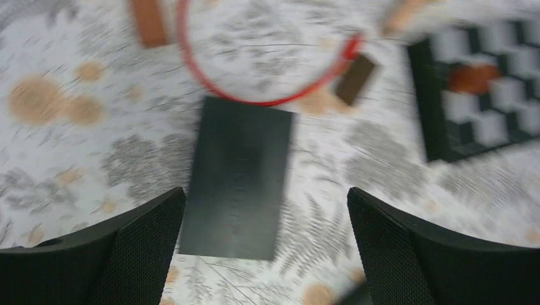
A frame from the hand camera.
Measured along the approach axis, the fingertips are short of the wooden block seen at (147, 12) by 7.9 inches.
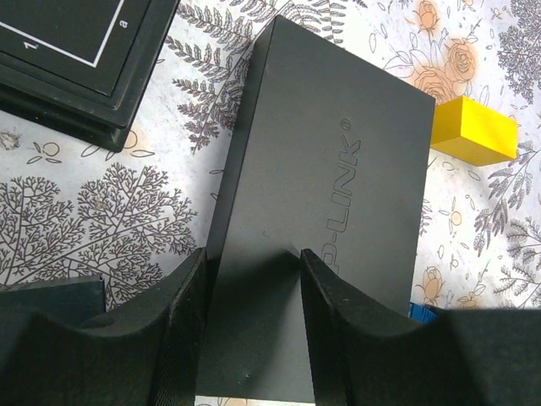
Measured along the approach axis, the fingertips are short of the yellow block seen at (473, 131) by 3.3 inches.
